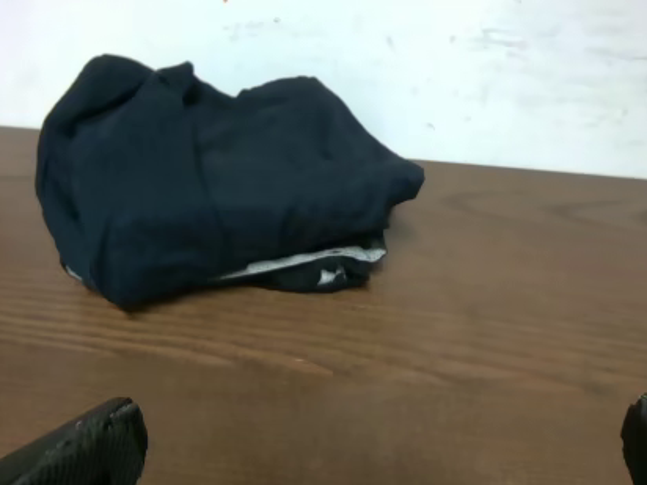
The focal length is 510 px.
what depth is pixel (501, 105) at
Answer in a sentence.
The camera is 0.547 metres from pixel (501, 105).
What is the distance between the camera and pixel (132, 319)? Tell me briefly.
Roughly 0.371 metres from the viewpoint.
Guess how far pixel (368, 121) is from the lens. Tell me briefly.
Around 0.580 metres.
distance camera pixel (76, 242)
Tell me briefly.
Estimated at 0.330 metres.
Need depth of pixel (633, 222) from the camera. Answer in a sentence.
I'd say 0.486 metres.
